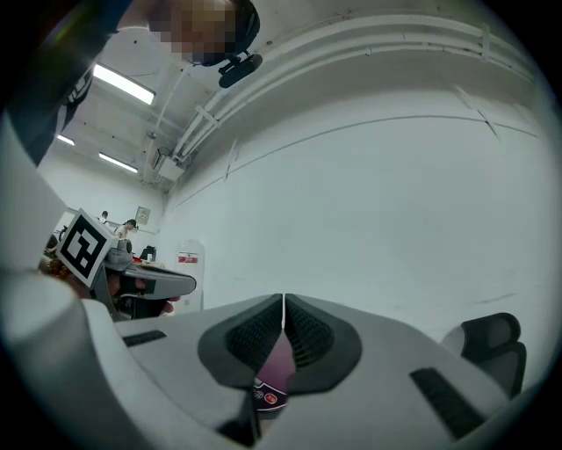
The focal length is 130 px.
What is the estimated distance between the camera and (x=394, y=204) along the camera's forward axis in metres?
0.517

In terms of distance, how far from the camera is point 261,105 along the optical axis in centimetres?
176.2

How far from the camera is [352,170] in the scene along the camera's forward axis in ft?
2.227

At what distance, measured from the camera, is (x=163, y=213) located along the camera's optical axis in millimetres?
3992

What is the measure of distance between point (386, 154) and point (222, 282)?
148.9 centimetres

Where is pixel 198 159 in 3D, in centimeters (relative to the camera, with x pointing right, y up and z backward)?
(-205.3, 168.2, -272.9)

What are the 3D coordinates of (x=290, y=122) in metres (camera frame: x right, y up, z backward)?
(0.089, 1.131, -1.203)

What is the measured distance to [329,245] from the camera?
2.133ft

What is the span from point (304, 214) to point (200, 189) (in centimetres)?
197.8

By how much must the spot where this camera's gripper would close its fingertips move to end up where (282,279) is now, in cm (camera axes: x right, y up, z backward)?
(1.0, -24.8, -63.6)

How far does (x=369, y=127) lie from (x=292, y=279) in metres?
1.101

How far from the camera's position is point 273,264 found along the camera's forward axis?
80.5cm

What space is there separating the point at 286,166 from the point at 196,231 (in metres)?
1.464

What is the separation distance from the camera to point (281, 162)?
1022mm

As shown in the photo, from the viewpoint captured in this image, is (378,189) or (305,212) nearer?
(378,189)

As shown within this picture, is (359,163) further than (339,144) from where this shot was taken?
No

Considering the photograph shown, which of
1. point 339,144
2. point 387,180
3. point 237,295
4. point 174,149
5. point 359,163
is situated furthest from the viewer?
point 174,149

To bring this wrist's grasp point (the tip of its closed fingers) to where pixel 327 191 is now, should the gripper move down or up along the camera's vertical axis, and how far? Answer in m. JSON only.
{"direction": "up", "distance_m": 0.268}

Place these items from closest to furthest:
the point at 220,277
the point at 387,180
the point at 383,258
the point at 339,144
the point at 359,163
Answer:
the point at 383,258, the point at 387,180, the point at 359,163, the point at 339,144, the point at 220,277

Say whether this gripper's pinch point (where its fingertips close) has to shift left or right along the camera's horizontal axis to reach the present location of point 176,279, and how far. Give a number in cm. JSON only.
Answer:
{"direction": "left", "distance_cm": 13.5}

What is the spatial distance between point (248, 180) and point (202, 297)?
4.221 feet

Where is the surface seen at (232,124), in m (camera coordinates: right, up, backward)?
(-0.959, 2.008, -2.100)

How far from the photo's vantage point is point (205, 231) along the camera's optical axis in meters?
1.456

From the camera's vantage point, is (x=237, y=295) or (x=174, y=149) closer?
(x=237, y=295)

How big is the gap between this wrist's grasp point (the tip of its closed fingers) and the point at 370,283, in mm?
587

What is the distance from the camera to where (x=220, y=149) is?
2019 millimetres

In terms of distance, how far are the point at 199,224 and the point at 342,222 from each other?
1.695 m
